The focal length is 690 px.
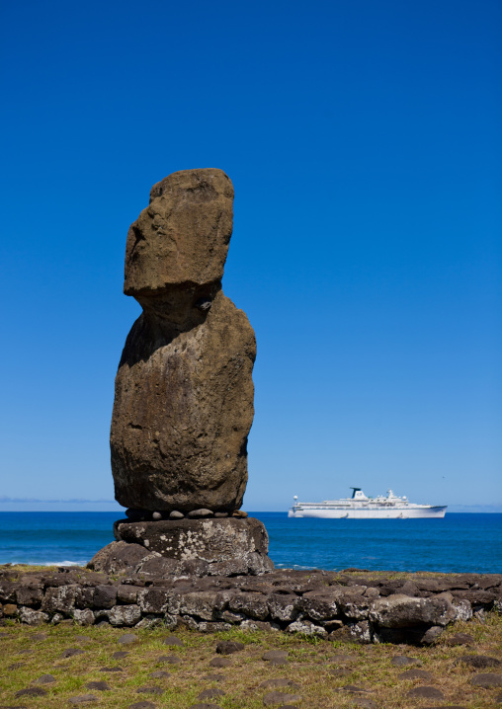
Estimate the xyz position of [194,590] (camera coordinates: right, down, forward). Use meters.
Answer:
(-0.73, 3.05, 8.90)

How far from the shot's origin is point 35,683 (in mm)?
6906

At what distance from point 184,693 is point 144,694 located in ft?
1.21

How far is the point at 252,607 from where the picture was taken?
832 cm

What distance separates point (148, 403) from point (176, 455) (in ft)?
3.44

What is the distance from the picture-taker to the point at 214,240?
38.5 ft

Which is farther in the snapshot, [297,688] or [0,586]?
[0,586]

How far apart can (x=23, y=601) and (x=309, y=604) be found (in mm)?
4331

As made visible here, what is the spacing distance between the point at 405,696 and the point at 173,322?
24.8 ft

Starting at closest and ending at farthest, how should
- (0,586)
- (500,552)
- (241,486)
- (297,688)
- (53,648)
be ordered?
(297,688) < (53,648) < (0,586) < (241,486) < (500,552)

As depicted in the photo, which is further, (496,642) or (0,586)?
(0,586)

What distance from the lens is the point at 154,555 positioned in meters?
11.1

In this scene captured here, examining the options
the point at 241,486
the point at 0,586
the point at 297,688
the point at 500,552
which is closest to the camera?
the point at 297,688

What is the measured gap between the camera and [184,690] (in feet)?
21.1

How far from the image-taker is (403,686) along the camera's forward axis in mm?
6133

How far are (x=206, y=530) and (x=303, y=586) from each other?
2875 millimetres

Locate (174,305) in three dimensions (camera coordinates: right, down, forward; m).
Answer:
(-1.32, -0.84, 11.88)

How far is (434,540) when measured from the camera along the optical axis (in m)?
68.6

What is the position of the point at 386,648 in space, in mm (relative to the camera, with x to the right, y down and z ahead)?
(1451, 3140, 7363)

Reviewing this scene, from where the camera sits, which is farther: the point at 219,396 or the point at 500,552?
the point at 500,552

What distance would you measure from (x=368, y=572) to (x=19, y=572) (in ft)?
20.4

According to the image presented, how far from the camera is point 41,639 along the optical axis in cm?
873

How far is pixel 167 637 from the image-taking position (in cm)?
830
